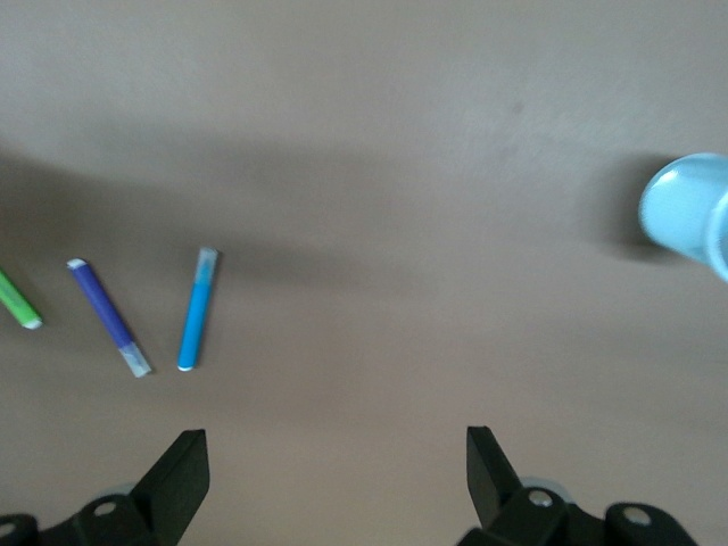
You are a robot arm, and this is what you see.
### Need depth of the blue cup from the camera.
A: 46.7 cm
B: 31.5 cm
B

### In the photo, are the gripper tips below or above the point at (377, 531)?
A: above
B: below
A

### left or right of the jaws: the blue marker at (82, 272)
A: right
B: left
B

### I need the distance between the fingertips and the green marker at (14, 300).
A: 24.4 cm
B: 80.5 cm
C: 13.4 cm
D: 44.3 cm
D

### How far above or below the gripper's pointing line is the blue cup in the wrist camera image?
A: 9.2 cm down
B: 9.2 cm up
B

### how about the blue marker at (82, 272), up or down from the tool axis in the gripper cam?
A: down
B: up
B

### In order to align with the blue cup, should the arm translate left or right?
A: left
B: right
B

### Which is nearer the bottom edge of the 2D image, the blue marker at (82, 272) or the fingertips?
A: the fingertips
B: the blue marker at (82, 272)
A

